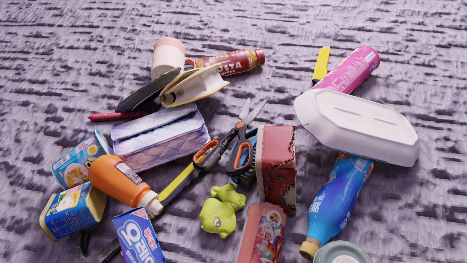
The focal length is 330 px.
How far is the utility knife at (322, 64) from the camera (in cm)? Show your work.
Edge pixels: (324, 46), (314, 84)
Actual span across the view ≈ 9.9 cm
Apparent span = √((324 - 314)² + (84 - 46)²) = 39 px
Depth = focal length × actual span / apparent span = 330 × 9.9 / 39 = 83.8 cm
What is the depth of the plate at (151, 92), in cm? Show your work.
Edge pixels: (115, 112), (181, 69)
Actual span across the view ≈ 17.8 cm
Apparent span = √((181 - 115)² + (112 - 69)²) = 79 px
Depth = focal length × actual span / apparent span = 330 × 17.8 / 79 = 74.4 cm
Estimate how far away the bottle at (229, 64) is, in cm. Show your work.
Edge pixels: (196, 67), (263, 51)
Actual span across the view ≈ 17.7 cm
Apparent span = √((263 - 196)² + (67 - 51)²) = 69 px
Depth = focal length × actual span / apparent span = 330 × 17.7 / 69 = 84.7 cm
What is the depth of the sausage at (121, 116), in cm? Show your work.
Edge pixels: (88, 117), (147, 113)
Actual span across the view ≈ 14.2 cm
Apparent span = √((147 - 88)² + (117 - 113)²) = 59 px
Depth = focal length × actual span / apparent span = 330 × 14.2 / 59 = 79.4 cm
